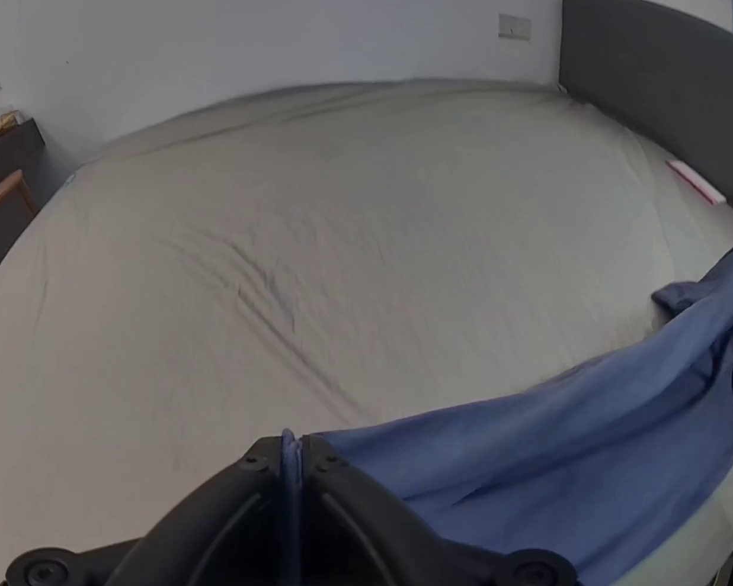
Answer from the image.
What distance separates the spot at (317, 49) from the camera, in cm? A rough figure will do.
~100 cm.

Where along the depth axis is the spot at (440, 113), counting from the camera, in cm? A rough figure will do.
~84 cm.

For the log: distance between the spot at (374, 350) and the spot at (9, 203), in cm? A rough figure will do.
~128 cm.

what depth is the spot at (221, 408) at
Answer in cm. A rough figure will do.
~28 cm.

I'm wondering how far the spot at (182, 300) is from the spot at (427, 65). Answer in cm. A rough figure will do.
~127 cm.

